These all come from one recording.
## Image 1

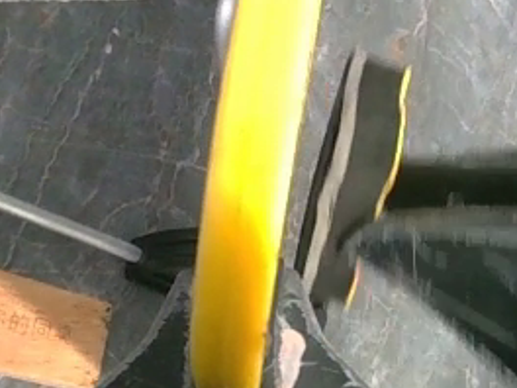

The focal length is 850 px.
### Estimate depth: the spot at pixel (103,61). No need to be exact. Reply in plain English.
The distance between the lens and the spot at pixel (103,61) is 0.27 m.

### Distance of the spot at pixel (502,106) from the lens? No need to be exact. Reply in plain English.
The spot at pixel (502,106) sits 0.43 m from the camera.

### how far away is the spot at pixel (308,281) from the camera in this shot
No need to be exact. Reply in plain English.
The z-distance from the camera to the spot at pixel (308,281) is 0.24 m.

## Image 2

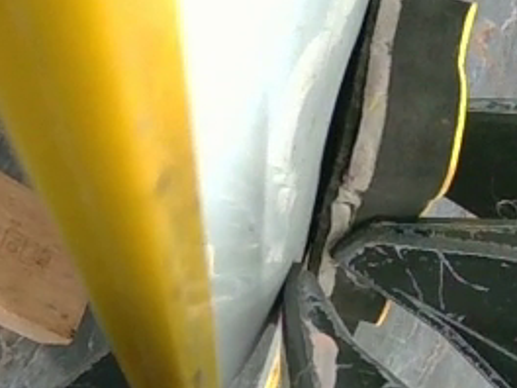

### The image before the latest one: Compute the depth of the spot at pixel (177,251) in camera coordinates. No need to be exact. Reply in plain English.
From the lens, the spot at pixel (177,251) is about 0.27 m away.

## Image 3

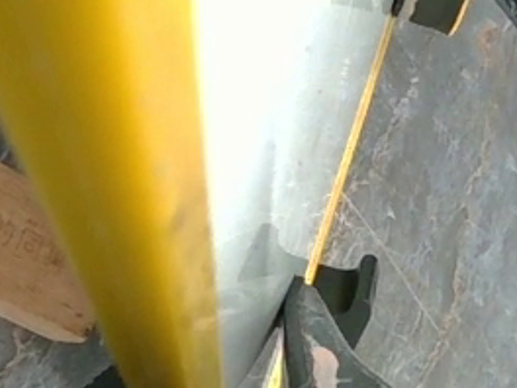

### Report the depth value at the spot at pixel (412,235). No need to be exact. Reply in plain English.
Along the camera's viewing axis, the spot at pixel (412,235) is 0.28 m out.

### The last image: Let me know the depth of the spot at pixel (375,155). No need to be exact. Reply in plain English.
In camera coordinates, the spot at pixel (375,155) has a depth of 0.27 m.

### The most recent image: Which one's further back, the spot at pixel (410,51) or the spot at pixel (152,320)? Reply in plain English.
Comparing the spot at pixel (410,51) with the spot at pixel (152,320), the object at greater depth is the spot at pixel (410,51).

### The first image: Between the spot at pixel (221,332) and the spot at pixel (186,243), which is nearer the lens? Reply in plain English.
For the spot at pixel (186,243) versus the spot at pixel (221,332), closer to the camera is the spot at pixel (221,332).

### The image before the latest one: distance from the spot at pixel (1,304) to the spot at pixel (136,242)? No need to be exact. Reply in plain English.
Taking depth into account, the spot at pixel (1,304) and the spot at pixel (136,242) are 0.11 m apart.

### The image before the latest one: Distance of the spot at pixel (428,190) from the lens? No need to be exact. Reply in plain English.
The depth of the spot at pixel (428,190) is 0.15 m.

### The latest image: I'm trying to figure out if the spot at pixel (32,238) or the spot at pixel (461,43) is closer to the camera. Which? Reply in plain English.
Between the spot at pixel (32,238) and the spot at pixel (461,43), the one more in the foreground is the spot at pixel (32,238).

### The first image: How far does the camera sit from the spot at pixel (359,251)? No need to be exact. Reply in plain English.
The photo places the spot at pixel (359,251) at a depth of 0.24 m.

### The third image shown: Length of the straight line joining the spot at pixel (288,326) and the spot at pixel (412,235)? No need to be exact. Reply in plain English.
The vector from the spot at pixel (288,326) to the spot at pixel (412,235) has a length of 0.17 m.

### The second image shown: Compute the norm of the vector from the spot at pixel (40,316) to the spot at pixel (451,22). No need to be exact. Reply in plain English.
Taking depth into account, the spot at pixel (40,316) and the spot at pixel (451,22) are 0.10 m apart.

